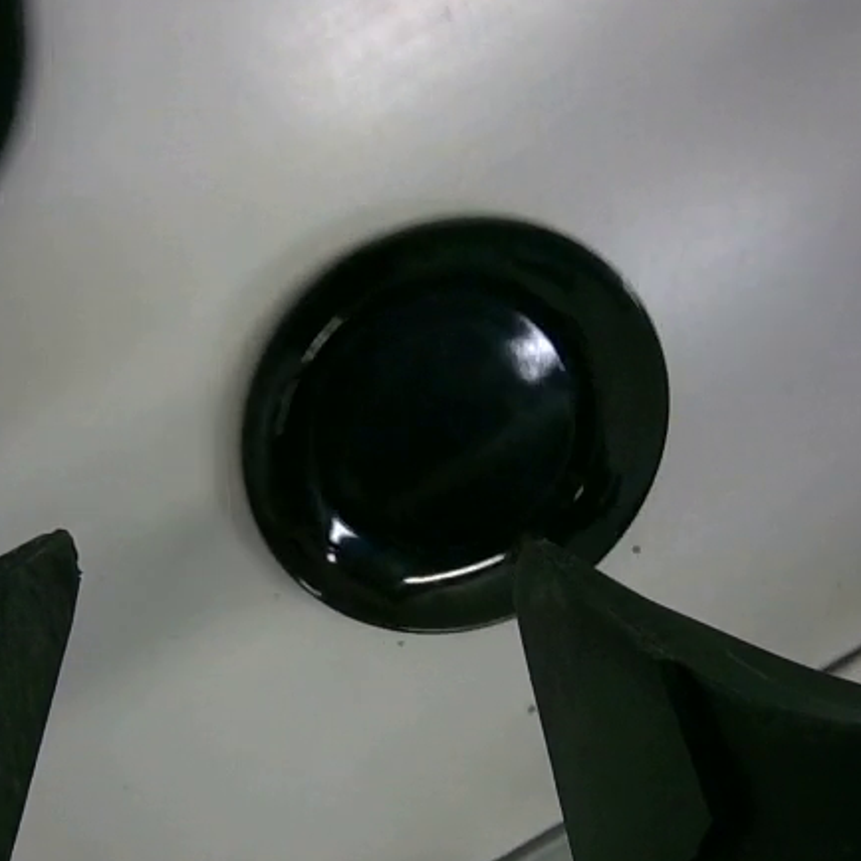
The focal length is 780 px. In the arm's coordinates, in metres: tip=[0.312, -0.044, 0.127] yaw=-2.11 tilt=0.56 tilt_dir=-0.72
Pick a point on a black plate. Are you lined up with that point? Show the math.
Black plate: pixel (461, 397)
Going straight down, the gripper lands at: (268, 411)
Gap right in the image ≈ 0.066 m
Gap up in the image ≈ 0.000 m
Image right, in the arm's axes = (cos(yaw), sin(yaw)) = (cos(-2.11), sin(-2.11)) = (-0.513, -0.858)
Image up, in the arm's axes = (-sin(yaw), cos(yaw)) = (0.858, -0.513)
Move = gap right × image right + gap up × image up = 0.066 × (-0.513, -0.858) + 0.000 × (0.858, -0.513) = (-0.034, -0.057) m
Goal = tip + move = (0.312, -0.044) + (-0.034, -0.057) = (0.278, -0.101) m
Length of the move = √((-0.034)² + (-0.057)²) = 0.066 m
Lined up (within 0.02 m)? 0.066 ≥ 0.02, so no
